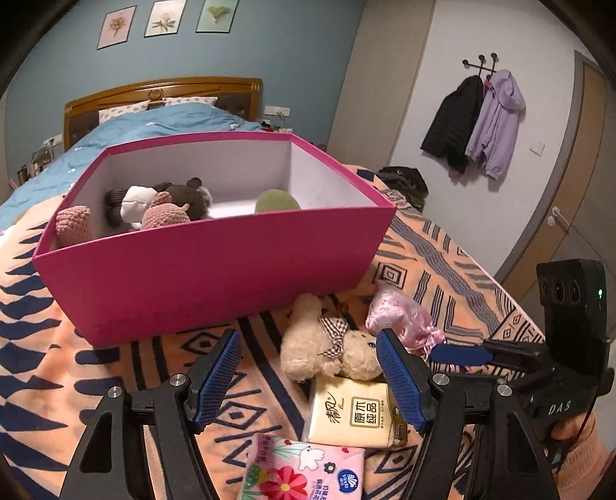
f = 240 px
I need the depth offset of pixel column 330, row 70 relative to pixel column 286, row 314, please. 146.1 centimetres
